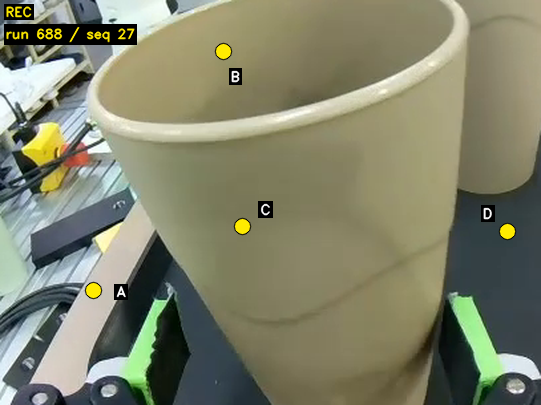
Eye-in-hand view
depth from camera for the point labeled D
24.3 cm
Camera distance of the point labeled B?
14.0 cm
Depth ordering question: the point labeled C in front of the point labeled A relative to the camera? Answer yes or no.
Yes
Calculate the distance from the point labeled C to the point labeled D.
20.6 cm
